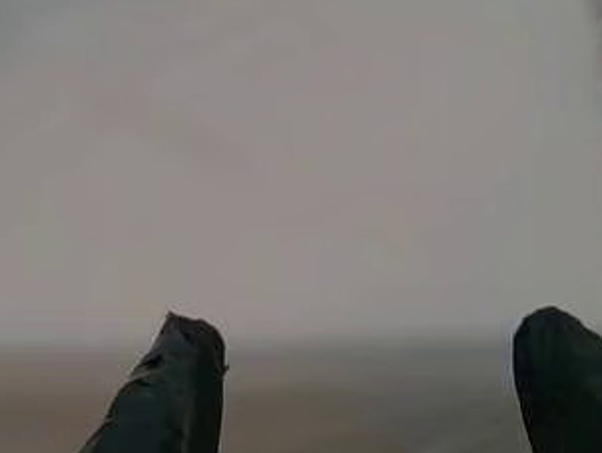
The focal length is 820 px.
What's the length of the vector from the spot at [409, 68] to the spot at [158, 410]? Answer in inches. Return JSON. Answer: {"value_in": 29.1}
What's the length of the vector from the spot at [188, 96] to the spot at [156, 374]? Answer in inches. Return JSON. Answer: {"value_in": 29.4}
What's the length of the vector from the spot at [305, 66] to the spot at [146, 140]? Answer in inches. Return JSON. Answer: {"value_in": 6.9}
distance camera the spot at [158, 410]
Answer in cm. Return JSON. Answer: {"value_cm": 7.8}
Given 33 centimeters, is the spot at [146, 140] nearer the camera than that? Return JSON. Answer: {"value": false}
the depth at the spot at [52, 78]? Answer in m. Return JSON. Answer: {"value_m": 0.876}
